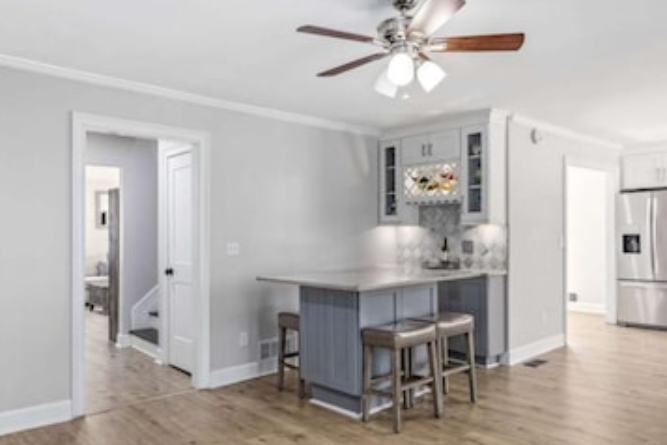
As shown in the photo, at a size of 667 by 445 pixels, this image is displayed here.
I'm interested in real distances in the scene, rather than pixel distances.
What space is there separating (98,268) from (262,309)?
20.0ft

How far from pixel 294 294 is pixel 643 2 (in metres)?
3.65

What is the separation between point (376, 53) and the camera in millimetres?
3186

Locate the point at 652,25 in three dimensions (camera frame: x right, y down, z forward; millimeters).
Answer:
(1804, -1108, 3026)

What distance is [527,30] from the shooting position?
10.2 ft

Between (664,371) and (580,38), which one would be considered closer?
(580,38)

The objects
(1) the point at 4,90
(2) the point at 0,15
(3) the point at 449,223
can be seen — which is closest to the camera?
(2) the point at 0,15

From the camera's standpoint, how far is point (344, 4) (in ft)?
9.08

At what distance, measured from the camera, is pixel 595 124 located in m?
5.77

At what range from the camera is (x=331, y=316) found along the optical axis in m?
3.95

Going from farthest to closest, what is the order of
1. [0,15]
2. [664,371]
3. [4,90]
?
[664,371], [4,90], [0,15]

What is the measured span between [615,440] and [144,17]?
3727 millimetres

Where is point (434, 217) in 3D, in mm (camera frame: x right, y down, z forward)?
(1127, -47, 5956)

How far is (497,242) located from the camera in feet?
17.4

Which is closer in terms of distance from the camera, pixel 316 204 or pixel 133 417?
pixel 133 417

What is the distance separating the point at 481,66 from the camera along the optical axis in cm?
378

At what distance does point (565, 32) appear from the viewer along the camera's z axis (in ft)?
10.3

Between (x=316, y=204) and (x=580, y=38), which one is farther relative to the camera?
(x=316, y=204)

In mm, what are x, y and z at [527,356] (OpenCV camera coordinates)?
(1988, 1366, 5407)

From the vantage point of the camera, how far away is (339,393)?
13.0ft

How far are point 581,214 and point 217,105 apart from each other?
647cm

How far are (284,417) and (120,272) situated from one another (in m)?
3.30

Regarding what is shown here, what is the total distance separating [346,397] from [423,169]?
8.95 ft
